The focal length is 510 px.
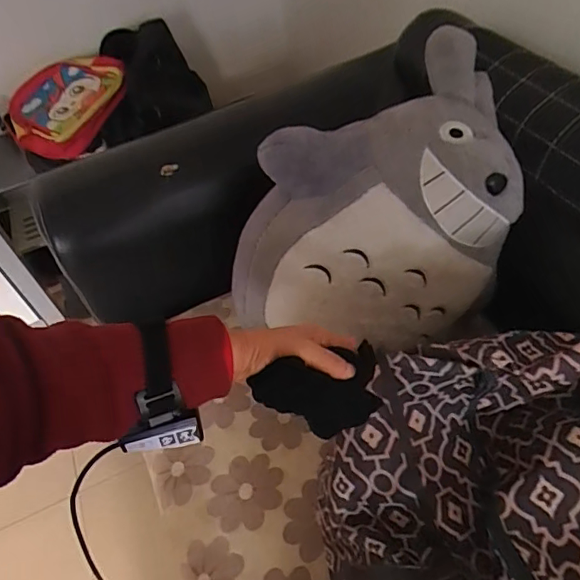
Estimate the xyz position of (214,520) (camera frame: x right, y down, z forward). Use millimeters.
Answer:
(-121, 370, 817)

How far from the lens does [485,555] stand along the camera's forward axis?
53.1cm

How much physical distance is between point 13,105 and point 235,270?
158.5cm

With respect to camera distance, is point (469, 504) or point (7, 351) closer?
point (7, 351)

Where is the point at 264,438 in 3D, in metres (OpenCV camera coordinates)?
(-0.044, 0.259, 0.886)

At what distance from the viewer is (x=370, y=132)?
0.723 m

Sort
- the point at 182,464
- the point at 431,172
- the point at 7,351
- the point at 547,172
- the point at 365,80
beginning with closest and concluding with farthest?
the point at 7,351 → the point at 431,172 → the point at 547,172 → the point at 182,464 → the point at 365,80

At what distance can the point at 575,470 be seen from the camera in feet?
1.657

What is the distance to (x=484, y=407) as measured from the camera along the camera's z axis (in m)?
0.594

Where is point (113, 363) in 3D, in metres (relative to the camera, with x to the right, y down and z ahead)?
(-0.137, 0.057, 0.396)

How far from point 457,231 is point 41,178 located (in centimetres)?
93.9

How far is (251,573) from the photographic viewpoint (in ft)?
2.488

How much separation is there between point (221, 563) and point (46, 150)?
4.049 feet

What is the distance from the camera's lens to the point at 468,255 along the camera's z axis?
74.4 centimetres

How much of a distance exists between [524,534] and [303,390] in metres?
0.265

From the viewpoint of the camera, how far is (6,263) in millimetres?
1341

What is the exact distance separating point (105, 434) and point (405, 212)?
0.477 meters

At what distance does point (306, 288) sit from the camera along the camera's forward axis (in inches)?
29.51

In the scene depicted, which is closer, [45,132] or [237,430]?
[237,430]

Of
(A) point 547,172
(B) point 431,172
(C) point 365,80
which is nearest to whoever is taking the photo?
(B) point 431,172

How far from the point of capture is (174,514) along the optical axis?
0.846 m

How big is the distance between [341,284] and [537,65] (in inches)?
18.32

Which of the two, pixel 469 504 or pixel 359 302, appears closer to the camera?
pixel 469 504
